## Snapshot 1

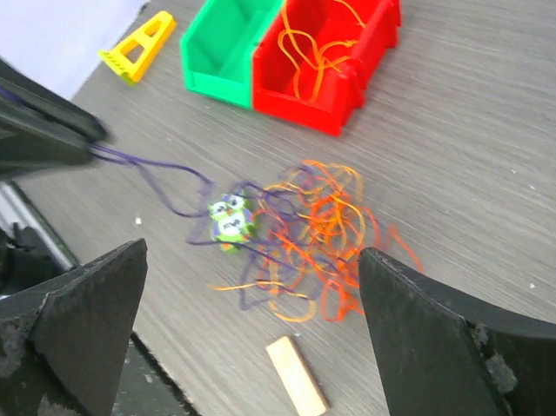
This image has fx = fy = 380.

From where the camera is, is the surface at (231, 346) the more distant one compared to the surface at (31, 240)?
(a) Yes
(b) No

b

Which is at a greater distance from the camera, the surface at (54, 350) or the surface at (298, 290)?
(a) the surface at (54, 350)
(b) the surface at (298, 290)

b

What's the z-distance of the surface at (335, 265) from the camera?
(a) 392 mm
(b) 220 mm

a

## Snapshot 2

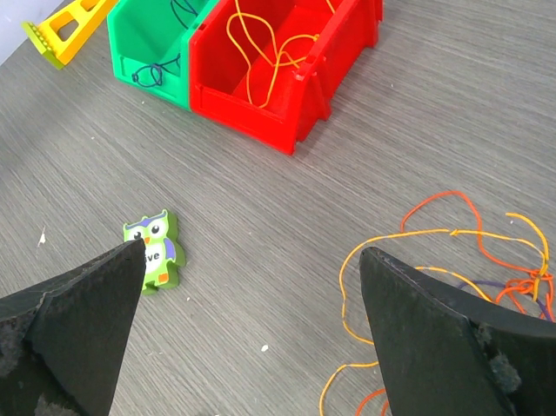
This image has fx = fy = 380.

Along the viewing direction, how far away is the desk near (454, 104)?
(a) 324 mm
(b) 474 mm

a

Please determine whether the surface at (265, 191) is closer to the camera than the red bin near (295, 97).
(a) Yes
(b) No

b

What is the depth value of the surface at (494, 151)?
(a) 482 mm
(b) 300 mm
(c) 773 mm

b

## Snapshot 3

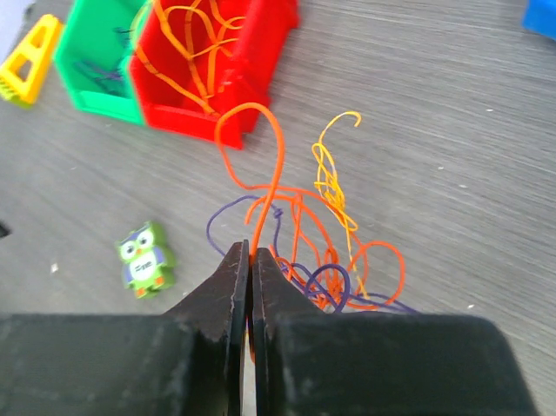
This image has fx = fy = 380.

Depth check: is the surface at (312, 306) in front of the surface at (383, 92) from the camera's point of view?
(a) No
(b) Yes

b

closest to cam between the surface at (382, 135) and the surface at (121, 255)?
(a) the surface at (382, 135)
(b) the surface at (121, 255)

a

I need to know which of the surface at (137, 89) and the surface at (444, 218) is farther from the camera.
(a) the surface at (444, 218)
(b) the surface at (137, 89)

b

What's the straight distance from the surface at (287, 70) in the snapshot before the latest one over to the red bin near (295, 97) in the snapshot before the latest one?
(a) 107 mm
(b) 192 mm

a

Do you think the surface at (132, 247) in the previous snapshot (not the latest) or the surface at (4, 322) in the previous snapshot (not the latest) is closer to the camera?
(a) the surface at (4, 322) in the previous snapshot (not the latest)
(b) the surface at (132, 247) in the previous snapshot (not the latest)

a

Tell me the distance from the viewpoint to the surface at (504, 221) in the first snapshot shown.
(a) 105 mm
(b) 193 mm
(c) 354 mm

c

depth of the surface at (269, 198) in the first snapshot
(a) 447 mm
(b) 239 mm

a

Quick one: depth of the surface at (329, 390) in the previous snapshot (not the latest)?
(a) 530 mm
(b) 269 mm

b

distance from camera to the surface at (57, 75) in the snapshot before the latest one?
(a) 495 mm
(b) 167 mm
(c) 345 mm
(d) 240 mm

a

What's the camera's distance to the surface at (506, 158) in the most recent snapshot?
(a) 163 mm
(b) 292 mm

b

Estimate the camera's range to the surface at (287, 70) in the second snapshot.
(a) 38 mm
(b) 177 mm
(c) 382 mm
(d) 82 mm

c

